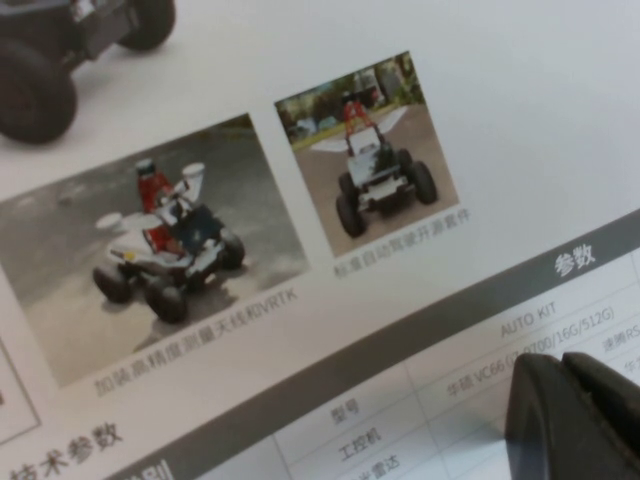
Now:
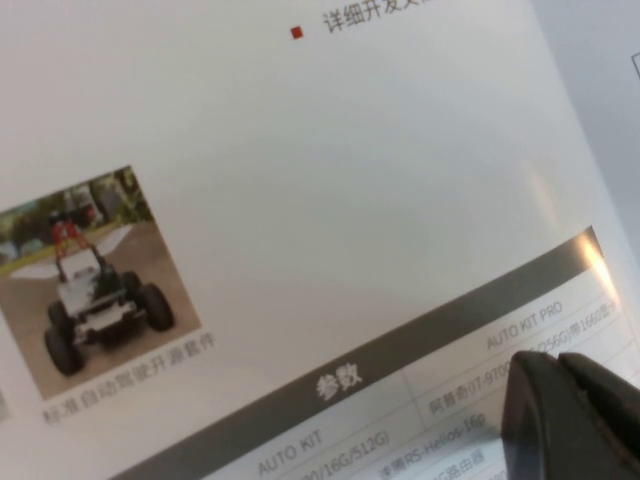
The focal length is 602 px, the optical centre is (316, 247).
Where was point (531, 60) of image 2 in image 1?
out of view
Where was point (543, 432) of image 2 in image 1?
on the gripper
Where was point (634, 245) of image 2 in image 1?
out of view
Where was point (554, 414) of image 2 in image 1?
on the gripper
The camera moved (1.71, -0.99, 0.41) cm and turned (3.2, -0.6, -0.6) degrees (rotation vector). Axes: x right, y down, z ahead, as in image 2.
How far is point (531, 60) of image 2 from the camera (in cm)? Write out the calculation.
Same point in image 1: out of view, so can't triangulate
Depth by eye: about 15.0 cm
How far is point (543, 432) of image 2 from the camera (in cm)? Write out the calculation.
Same point in image 1: it moves with the camera, so can't triangulate
Depth by eye: about 8.4 cm
